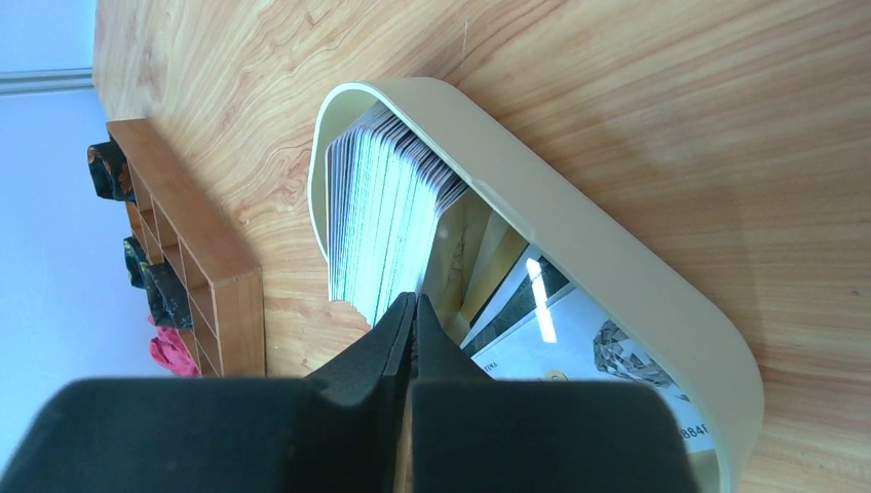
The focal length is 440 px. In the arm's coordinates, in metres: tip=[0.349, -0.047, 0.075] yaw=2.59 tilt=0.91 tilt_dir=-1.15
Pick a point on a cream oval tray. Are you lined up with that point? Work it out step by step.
Cream oval tray: at (687, 336)
Where the gripper would land, going straight down: (463, 279)
Error right in the picture ≈ 0.074 m
Error up in the picture ≈ 0.011 m (as if seen from straight overhead; perspective puts the point's pixel below the landing spot)
Picture right, in the arm's axes = (cos(yaw), sin(yaw)) = (cos(2.59), sin(2.59)) = (-0.852, 0.524)
Picture up, in the arm's axes = (-sin(yaw), cos(yaw)) = (-0.524, -0.852)
Move = error right × picture right + error up × picture up = 0.074 × (-0.852, 0.524) + 0.011 × (-0.524, -0.852) = (-0.069, 0.029) m
Target = tip + move = (0.349, -0.047) + (-0.069, 0.029) = (0.280, -0.018) m
Distance to move = √((-0.069)² + 0.029²) = 0.075 m
Lined up (within 0.02 m)? 0.075 ≥ 0.02, so no
